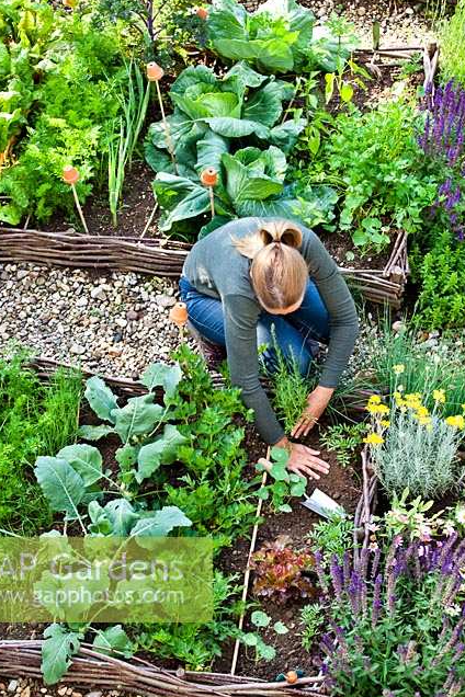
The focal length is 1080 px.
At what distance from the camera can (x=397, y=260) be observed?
457 centimetres

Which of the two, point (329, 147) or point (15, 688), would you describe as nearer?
point (15, 688)

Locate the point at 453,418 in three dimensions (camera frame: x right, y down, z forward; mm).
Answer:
(761, 240, 3703)

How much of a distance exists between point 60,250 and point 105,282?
0.25m

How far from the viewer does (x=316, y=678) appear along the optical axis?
341 centimetres

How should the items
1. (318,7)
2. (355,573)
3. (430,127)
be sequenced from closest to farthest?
1. (355,573)
2. (430,127)
3. (318,7)

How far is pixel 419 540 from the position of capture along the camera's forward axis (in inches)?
141

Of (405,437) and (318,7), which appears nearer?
(405,437)

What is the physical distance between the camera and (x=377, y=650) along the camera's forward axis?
335cm

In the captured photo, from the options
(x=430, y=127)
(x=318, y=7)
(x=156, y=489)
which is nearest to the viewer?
(x=156, y=489)

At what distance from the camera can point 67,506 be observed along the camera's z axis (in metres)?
3.80

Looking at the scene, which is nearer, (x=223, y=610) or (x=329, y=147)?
(x=223, y=610)

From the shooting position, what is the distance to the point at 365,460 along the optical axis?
13.0 ft

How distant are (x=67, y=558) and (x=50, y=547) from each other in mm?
73

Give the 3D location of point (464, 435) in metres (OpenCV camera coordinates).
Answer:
(0.85, 0.32, 3.95)

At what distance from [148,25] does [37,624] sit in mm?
2834

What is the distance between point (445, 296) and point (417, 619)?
5.28 feet

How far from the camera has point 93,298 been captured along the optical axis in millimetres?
4743

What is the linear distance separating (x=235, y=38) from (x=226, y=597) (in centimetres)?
280

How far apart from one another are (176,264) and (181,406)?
891mm

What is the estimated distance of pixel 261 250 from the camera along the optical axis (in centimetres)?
360

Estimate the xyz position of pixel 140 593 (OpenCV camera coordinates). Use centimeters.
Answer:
(-31, 82, 361)

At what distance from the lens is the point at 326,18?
19.2ft
